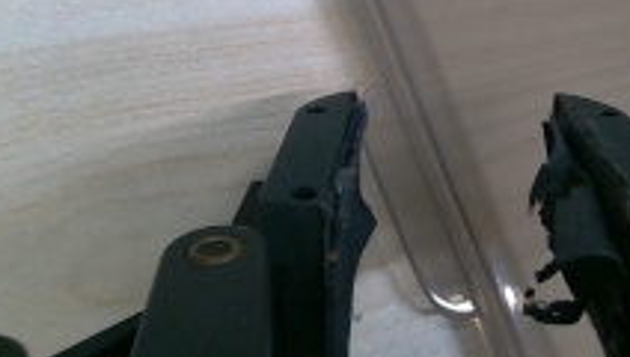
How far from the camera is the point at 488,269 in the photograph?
0.422 ft

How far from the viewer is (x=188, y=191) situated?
104mm

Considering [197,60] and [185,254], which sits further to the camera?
[197,60]

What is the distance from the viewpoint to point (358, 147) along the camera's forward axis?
87 millimetres

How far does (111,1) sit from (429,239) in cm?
7.0

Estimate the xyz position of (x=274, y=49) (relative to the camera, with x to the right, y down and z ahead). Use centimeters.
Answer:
(-0.7, -2.3, 11.3)

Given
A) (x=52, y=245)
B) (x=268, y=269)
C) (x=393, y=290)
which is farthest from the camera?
(x=393, y=290)

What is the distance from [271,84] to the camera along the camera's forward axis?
111mm

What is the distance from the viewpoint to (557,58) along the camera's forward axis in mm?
139

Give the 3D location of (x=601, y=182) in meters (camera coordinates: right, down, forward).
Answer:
(0.036, 0.001, 0.079)

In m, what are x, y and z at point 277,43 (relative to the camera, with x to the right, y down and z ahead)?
(-0.006, -0.024, 0.113)

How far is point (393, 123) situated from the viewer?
12.3 centimetres

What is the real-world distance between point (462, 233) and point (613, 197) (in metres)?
0.05

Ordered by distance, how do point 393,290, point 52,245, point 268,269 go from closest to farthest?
point 268,269, point 52,245, point 393,290

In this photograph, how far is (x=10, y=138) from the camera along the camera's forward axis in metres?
0.10

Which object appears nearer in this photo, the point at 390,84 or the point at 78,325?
the point at 78,325

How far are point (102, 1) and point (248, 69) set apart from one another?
0.97 inches

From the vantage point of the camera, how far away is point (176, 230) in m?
0.10

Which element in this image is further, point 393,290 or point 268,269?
point 393,290

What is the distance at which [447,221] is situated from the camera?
12.7 cm

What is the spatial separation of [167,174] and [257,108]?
0.059 ft

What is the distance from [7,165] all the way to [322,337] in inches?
2.09
